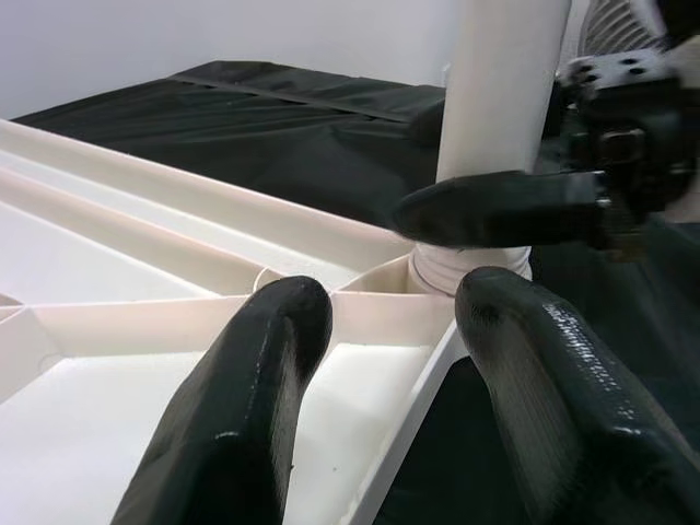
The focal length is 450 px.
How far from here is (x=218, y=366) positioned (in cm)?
6.3

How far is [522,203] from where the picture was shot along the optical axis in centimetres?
13.9

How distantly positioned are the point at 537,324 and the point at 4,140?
1.396 feet

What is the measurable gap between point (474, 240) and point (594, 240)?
0.037 meters

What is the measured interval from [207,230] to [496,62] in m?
0.179

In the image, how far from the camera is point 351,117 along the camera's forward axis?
43.3cm

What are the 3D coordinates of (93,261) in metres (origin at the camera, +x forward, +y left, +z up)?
(0.240, 0.141, 0.000)

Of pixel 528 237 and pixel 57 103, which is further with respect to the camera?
pixel 57 103

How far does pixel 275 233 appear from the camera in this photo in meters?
0.238

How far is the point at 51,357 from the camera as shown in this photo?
18.6cm

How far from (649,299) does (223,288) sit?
0.202m

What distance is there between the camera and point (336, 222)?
21.6 cm

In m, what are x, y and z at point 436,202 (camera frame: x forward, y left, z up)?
(0.153, -0.028, 0.020)

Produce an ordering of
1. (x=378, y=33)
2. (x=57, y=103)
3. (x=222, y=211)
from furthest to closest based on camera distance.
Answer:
1. (x=378, y=33)
2. (x=57, y=103)
3. (x=222, y=211)

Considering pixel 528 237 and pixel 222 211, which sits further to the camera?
pixel 222 211

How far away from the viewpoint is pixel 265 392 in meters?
0.060

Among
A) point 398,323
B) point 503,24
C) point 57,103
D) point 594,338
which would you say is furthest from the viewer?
point 57,103

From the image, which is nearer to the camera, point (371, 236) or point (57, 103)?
point (371, 236)

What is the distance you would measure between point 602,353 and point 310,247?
0.177m

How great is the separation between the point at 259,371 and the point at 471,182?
10.8 cm

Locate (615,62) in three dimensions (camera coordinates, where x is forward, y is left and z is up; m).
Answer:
(0.161, -0.095, 0.072)

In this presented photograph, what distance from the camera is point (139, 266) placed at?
234mm

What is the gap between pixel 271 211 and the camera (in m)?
0.234
